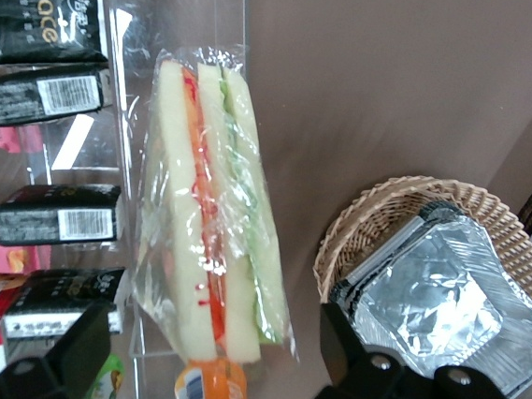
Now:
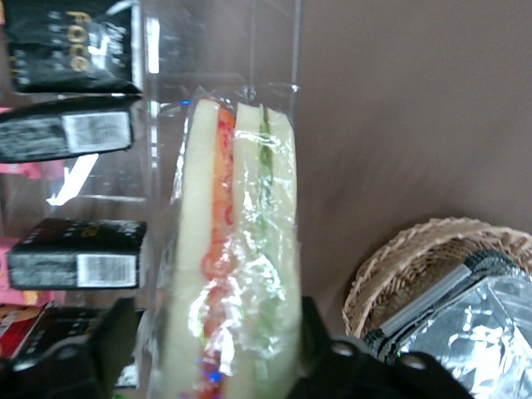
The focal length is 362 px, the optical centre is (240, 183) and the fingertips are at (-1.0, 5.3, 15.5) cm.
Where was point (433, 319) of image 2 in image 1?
[391, 266]
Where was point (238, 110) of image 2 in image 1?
[199, 68]
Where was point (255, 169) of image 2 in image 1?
[221, 117]
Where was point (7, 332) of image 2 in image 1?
out of view
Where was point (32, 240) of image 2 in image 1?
[14, 200]
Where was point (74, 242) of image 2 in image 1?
[54, 200]
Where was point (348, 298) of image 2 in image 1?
[317, 256]
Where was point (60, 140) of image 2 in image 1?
[35, 103]
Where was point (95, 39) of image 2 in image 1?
[63, 12]
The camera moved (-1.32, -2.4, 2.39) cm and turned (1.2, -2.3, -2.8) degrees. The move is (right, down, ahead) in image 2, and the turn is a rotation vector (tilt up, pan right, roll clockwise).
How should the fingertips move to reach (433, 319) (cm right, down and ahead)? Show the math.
In image 1: (391, 266)
Lens distortion: small
Corrected for the turn = (391, 266) rotated by (-1.2, 2.3, 2.8) degrees = (405, 283)
Disparity in y = 283 - 319 = -36 px
Pixels from centre = 283 - 183 = 100 px
Depth = (focal length · move down - pixels from centre · move ahead) / disparity = (362 · (-2.4) - 100 · 2.39) / (-36) = (-868.8 - 239) / (-36) = -1107.8 / (-36) = 30.8 cm
Right of the camera ≈ 16.6 cm
Down from the camera ≈ 11.8 cm
Offset = (right, down, depth) - fingertips = (16.6, 11.8, 30.8) - (-1.0, 5.3, 15.5) = (17.6, 6.5, 15.3) cm
Between the fingers? no
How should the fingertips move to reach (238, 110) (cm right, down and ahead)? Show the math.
In image 1: (199, 68)
Lens distortion: small
Corrected for the turn = (199, 68) rotated by (-1.2, 2.3, 2.8) degrees = (219, 75)
Disparity in y = 75 - 110 = -35 px
Pixels from centre = 75 - 183 = -108 px
Depth = (focal length · move down - pixels from centre · move ahead) / disparity = (362 · (-2.4) - (-108) · 2.39) / (-35) = (-868.8 - (-258.12)) / (-35) = -610.68 / (-35) = 17.4 cm
Right of the camera = (x - centre x) · depth / focal length = (238 - 240) · 17.4 / 362 = -0.1 cm
Down from the camera = (y - centre y) · depth / focal length = (110 - 183) · 17.4 / 362 = -3.5 cm
Offset = (right, down, depth) - fingertips = (-0.1, -3.5, 17.4) - (-1.0, 5.3, 15.5) = (0.9, -8.8, 1.9) cm
Between the fingers? no
